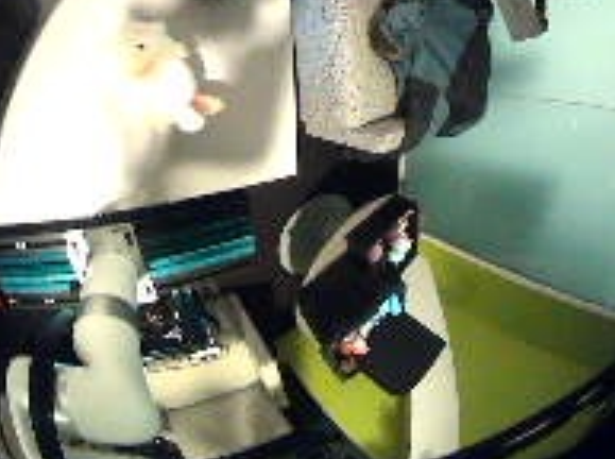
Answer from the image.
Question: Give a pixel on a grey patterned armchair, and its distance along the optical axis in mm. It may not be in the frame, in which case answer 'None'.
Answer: (348, 46), 712 mm

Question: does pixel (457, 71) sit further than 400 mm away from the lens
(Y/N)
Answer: Y.

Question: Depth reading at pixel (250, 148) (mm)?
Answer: About 385 mm.

